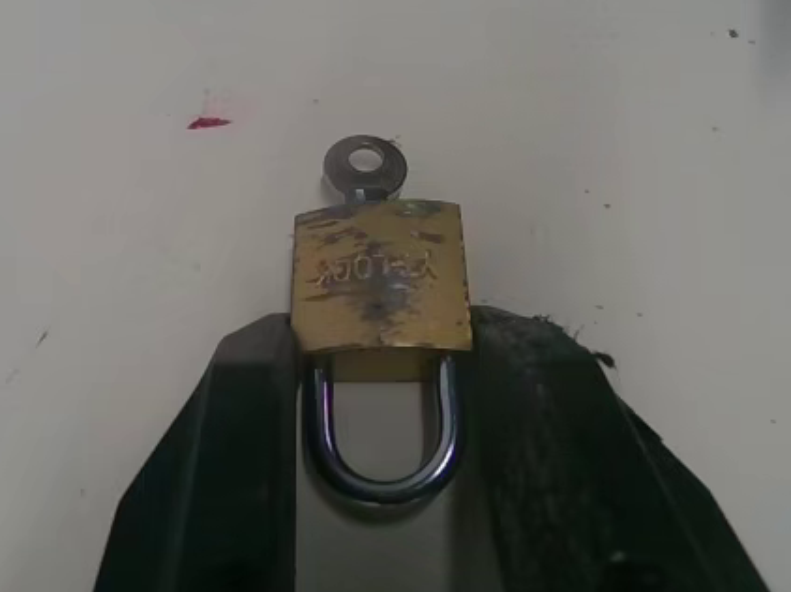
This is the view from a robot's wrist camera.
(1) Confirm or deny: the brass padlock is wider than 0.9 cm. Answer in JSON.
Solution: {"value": true}
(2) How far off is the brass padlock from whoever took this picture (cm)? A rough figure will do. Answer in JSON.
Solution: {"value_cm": 9}
